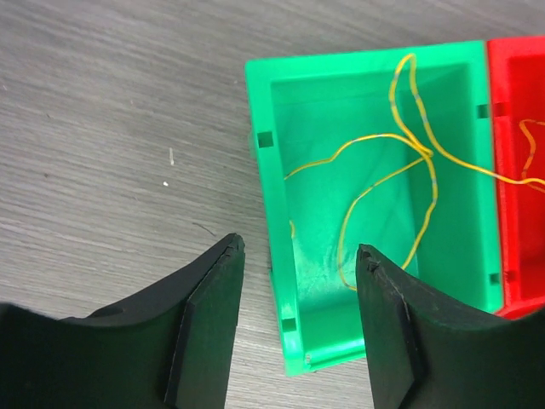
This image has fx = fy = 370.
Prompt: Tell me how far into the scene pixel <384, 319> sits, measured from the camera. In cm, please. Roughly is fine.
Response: 9cm.

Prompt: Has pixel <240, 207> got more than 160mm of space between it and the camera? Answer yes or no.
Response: Yes.

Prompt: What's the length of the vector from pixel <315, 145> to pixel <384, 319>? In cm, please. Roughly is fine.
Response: 17cm.

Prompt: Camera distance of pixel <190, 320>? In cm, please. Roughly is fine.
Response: 8cm.

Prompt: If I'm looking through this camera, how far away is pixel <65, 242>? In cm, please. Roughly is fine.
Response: 24cm.

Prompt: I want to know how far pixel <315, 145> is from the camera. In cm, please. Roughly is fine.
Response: 25cm.

